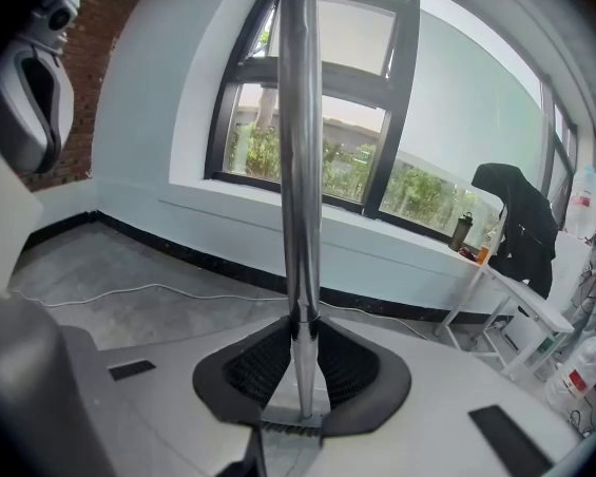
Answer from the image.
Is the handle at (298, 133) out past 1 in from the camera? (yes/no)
yes
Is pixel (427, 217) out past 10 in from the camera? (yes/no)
yes
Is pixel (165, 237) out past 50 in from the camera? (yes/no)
no
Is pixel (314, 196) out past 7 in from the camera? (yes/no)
no
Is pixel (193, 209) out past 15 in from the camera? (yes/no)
yes
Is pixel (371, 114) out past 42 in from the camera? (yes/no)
no
